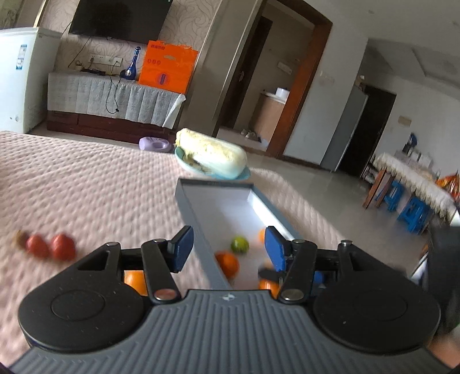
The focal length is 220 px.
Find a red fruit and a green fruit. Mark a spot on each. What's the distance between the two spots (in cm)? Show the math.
Red fruit: at (63, 246), depth: about 18.4 cm
Green fruit: at (240, 246), depth: about 30.9 cm
Difference across the image: about 21.0 cm
Depth difference = 30.9 - 18.4 = 12.5 cm
Total distance = sqrt(difference across the image^2 + depth difference^2) = sqrt(21.0^2 + 12.5^2) = 24.4 cm
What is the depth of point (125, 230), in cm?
28.5
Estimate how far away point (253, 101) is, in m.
3.59
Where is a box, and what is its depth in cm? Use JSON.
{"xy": [168, 65], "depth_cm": 147.2}
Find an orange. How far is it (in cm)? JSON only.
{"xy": [227, 260], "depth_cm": 25.4}
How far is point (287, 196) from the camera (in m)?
0.59
